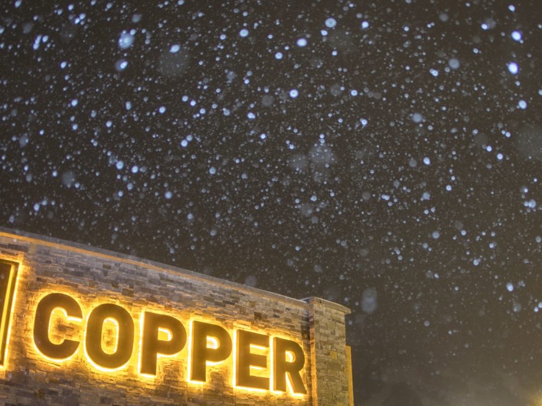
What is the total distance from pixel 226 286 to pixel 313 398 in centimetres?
463

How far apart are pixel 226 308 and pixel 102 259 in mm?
3724

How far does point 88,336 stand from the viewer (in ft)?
38.7

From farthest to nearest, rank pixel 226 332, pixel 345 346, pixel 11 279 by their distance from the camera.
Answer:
pixel 345 346 > pixel 226 332 > pixel 11 279

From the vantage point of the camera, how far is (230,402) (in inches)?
516

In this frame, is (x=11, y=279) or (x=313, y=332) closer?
(x=11, y=279)

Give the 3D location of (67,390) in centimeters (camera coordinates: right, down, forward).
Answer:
(-459, 436, 1111)

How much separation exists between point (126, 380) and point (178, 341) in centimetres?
163

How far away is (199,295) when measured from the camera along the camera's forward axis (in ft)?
45.2

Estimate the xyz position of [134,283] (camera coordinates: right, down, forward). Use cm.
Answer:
(-354, 220, 1289)

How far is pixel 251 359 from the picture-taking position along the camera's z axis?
1400cm

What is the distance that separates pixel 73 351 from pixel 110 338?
88cm

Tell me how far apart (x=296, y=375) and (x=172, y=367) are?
4150mm

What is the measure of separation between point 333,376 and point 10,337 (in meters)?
9.49

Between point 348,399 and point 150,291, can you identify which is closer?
point 150,291

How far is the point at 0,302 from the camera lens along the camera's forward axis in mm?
11250

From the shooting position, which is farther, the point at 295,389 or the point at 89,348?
the point at 295,389

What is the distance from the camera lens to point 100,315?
1214 centimetres

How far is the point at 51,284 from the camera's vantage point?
1189 cm

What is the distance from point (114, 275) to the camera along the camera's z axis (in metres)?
12.7

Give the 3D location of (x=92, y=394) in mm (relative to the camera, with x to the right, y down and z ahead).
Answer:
(-4125, 4554, 11290)

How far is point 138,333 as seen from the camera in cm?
1246

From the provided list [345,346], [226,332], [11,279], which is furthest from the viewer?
[345,346]
